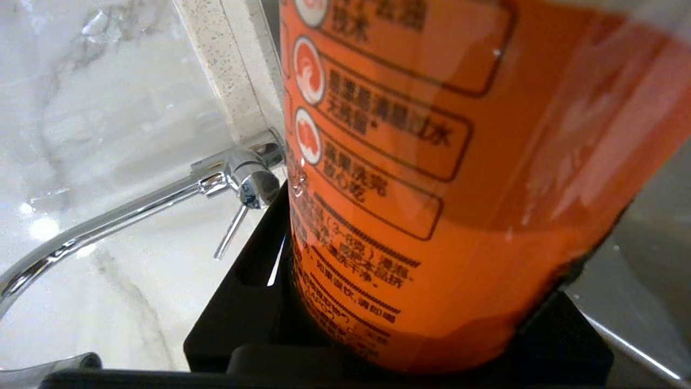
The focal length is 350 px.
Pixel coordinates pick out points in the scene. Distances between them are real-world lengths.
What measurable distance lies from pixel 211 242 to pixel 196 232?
1.11 inches

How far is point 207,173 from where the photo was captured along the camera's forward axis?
40.0 cm

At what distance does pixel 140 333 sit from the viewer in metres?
0.510

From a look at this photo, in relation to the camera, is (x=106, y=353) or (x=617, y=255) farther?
(x=106, y=353)

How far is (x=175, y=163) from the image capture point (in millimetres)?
443

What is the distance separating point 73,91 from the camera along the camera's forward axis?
0.363 m

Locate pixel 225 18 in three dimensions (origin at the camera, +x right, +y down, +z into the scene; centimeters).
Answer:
(-13.6, -20.1, 38.8)

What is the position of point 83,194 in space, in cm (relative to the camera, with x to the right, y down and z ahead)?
(-30.8, -0.5, 40.5)

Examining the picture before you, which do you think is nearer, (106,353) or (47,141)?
(47,141)

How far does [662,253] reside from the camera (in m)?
0.325

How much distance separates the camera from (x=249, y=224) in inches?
20.56

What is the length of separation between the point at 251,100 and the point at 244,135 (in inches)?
1.84

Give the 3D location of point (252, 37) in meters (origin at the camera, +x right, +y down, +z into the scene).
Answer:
(-0.094, -0.159, 0.343)

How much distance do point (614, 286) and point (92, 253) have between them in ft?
2.010

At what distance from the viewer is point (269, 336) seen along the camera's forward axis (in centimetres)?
6.9

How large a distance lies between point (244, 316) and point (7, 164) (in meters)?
0.448

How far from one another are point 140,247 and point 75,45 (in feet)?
0.799

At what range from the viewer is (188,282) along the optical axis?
20.28 inches

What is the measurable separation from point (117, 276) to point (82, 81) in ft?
0.813

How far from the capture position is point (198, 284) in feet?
1.728
